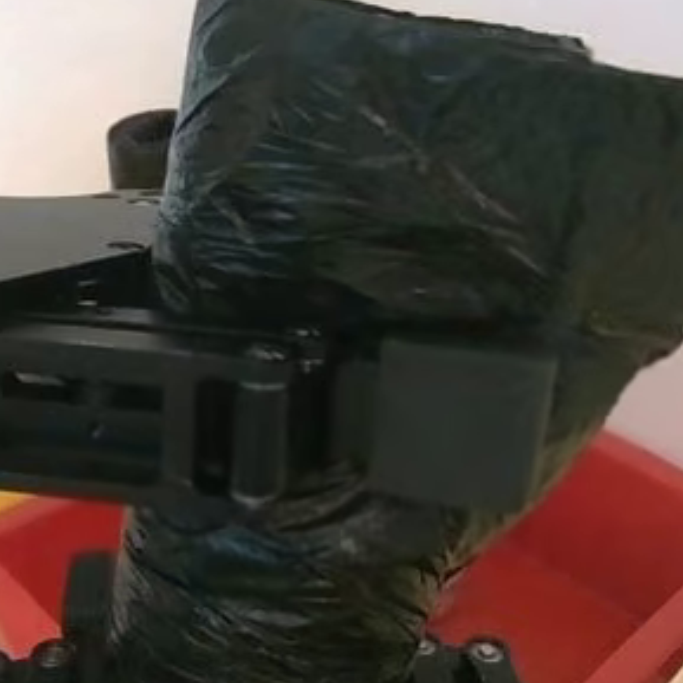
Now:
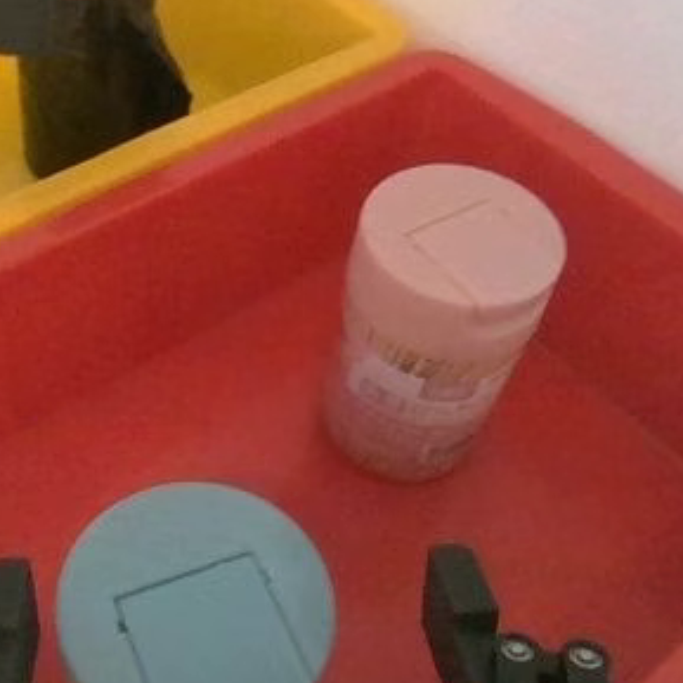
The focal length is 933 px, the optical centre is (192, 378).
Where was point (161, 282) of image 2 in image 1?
hidden
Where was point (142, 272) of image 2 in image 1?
hidden
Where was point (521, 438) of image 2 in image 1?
[492, 593]
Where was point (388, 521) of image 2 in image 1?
hidden
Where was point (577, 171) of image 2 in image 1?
hidden
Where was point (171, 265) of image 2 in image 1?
hidden
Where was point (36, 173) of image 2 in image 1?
hidden
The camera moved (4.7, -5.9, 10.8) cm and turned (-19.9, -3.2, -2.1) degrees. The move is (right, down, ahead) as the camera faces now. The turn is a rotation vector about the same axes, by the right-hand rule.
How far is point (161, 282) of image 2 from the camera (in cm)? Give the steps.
Same point in image 1: hidden, so can't triangulate
Depth ≈ 27.1 cm
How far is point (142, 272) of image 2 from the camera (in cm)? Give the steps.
Same point in image 1: hidden, so can't triangulate
Depth ≈ 26.2 cm
